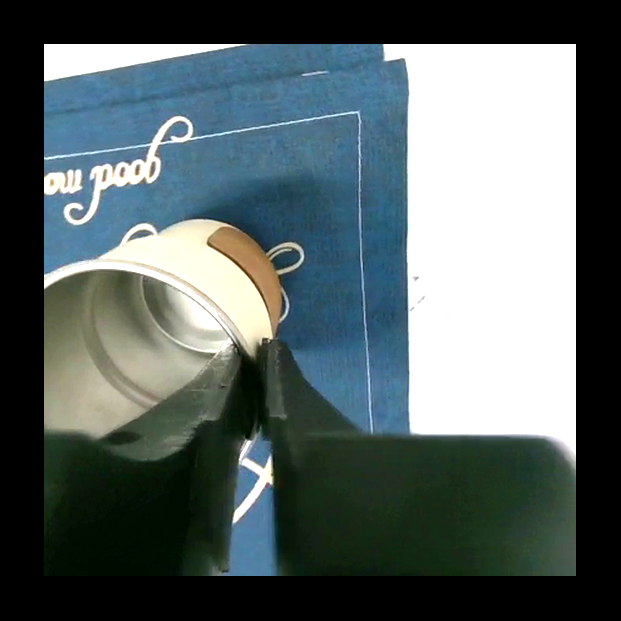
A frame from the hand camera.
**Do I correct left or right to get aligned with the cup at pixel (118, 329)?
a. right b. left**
b

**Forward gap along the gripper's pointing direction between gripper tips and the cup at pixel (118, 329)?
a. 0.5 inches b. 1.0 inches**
b

